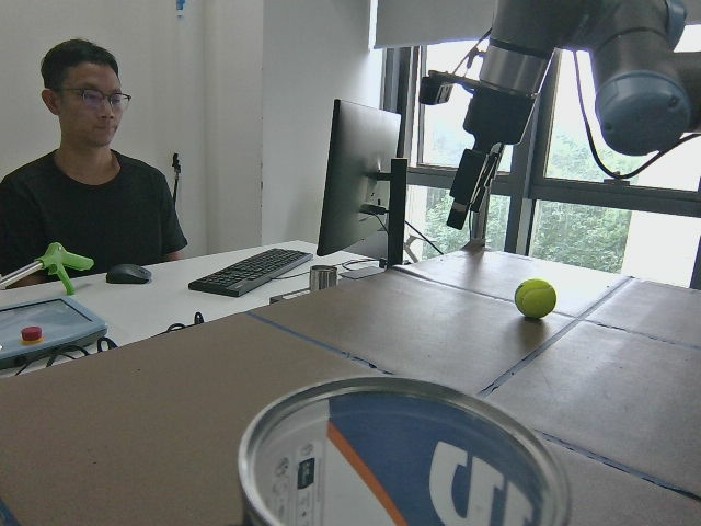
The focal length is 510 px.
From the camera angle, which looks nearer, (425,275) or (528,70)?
(528,70)

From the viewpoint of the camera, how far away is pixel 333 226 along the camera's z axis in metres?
1.09

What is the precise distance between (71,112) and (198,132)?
133.9 cm

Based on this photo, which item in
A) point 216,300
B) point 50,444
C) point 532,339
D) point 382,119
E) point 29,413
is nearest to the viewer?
point 50,444

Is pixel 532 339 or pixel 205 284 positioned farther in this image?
pixel 205 284

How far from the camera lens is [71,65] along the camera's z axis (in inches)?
49.29

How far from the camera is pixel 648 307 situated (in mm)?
952

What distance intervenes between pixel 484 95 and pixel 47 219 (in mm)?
1176

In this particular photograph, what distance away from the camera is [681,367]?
0.69 meters

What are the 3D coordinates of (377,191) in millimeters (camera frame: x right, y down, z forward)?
(68, -195, 1327)

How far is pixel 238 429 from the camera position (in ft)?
1.63

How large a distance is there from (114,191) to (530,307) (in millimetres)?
1136

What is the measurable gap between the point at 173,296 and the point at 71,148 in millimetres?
522

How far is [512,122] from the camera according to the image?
573mm

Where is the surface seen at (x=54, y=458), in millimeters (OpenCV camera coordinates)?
(-256, 166, 438)

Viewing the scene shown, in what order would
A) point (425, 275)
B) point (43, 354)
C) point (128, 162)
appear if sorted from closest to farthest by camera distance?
point (43, 354), point (425, 275), point (128, 162)

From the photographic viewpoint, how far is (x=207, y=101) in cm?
255.2

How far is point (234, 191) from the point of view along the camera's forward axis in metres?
2.55

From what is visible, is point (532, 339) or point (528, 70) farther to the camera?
point (532, 339)

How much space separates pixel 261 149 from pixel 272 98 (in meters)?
0.25

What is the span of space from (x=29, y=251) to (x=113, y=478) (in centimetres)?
109.6

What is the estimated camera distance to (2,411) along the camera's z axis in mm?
503

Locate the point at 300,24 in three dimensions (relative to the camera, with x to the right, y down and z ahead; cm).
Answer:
(-24.3, -116.3, 245.5)
